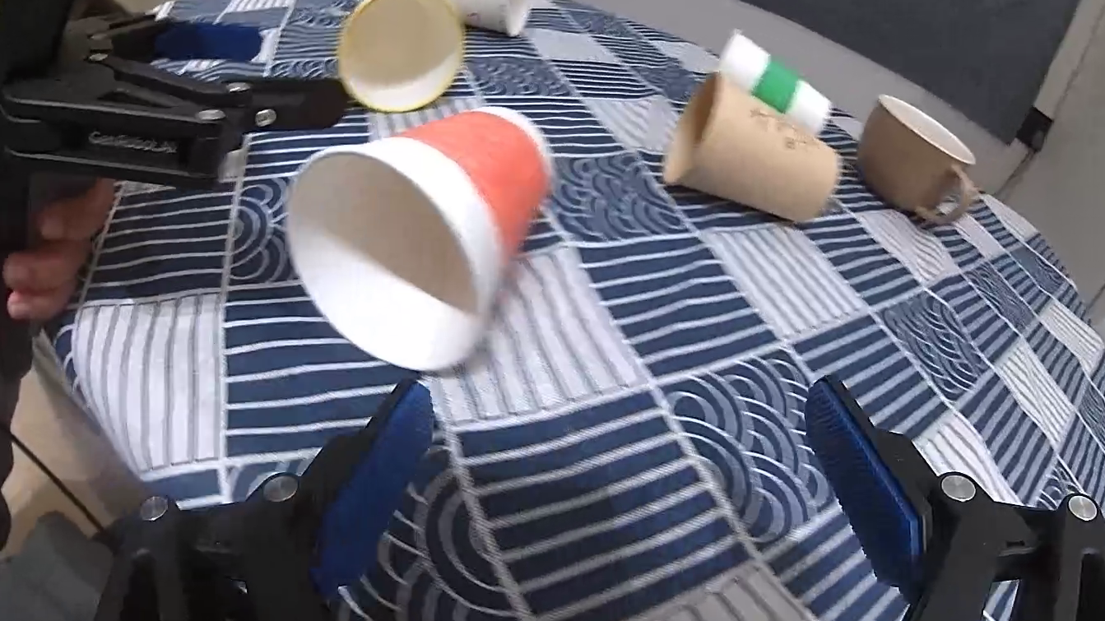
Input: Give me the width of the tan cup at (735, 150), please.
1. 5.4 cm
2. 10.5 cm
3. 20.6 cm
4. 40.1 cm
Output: 1. 5.4 cm
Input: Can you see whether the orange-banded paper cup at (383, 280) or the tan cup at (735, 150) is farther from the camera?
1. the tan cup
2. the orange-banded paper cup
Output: 1. the tan cup
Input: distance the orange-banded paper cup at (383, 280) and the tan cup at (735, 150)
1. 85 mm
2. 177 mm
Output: 2. 177 mm
